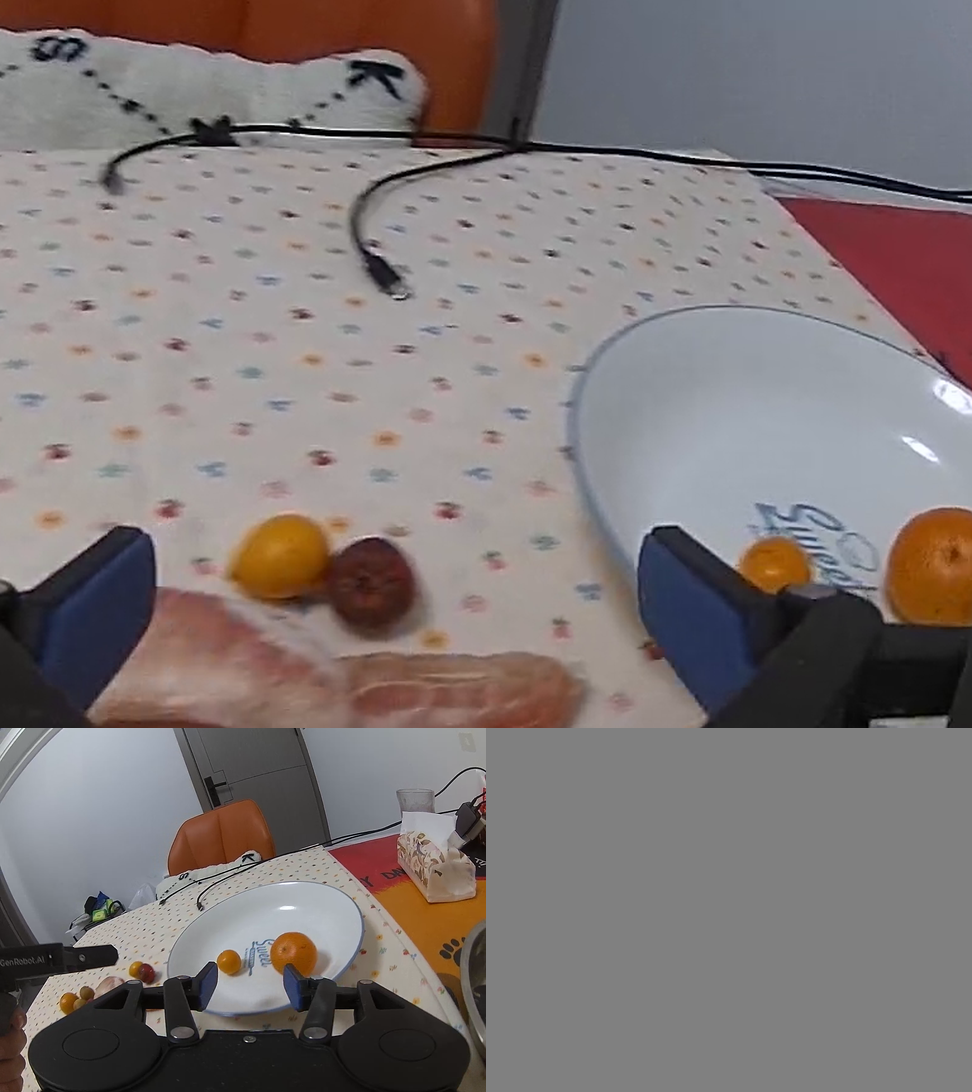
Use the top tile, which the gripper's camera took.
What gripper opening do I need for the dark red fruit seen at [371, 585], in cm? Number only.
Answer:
2.5
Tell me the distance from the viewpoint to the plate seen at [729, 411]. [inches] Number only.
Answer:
13.7
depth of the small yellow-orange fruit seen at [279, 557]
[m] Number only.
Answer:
0.253
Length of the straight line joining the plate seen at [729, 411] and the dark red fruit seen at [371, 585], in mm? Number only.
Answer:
172
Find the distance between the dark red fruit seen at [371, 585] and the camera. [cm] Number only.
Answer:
24.9
